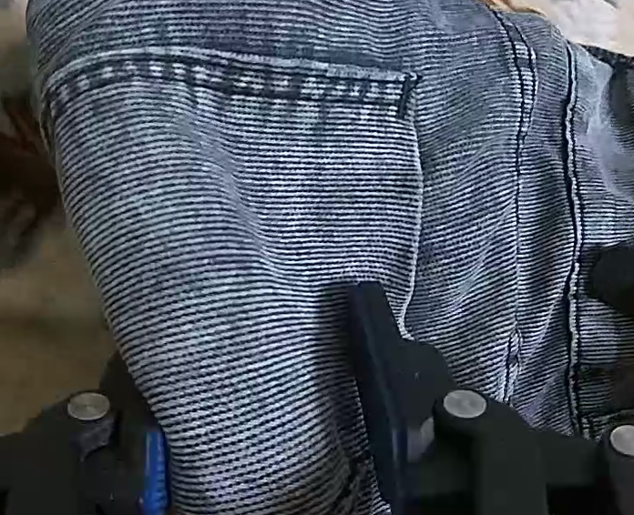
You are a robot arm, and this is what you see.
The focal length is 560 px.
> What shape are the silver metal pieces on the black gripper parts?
Round, like discs
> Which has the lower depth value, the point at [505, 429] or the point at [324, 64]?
point at [505, 429]
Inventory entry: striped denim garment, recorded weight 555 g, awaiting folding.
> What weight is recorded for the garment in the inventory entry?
555 g
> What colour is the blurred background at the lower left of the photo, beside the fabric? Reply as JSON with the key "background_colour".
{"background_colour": "brown"}
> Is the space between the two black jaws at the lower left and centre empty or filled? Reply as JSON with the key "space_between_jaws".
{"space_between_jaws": "filled"}
